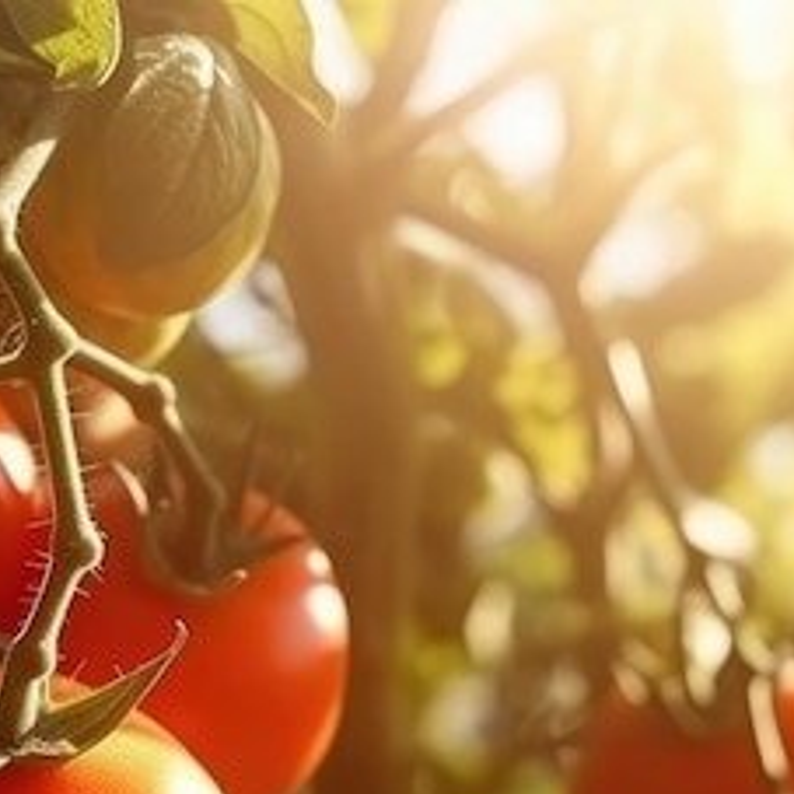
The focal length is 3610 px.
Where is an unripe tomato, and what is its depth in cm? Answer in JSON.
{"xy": [155, 187], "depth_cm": 47.2}
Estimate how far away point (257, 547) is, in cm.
53.0
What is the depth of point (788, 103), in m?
0.843
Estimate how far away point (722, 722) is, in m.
0.648
